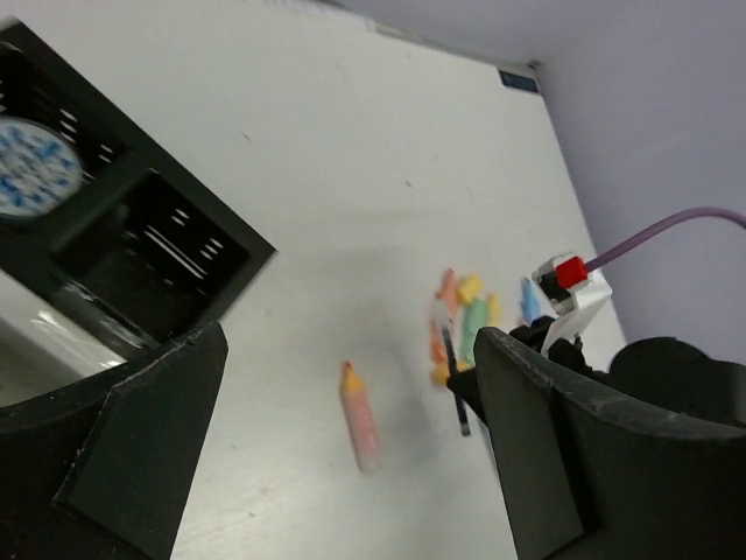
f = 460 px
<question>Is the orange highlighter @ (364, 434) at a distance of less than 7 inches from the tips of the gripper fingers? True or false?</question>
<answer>false</answer>
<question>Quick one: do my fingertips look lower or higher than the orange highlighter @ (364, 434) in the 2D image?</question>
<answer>higher</answer>
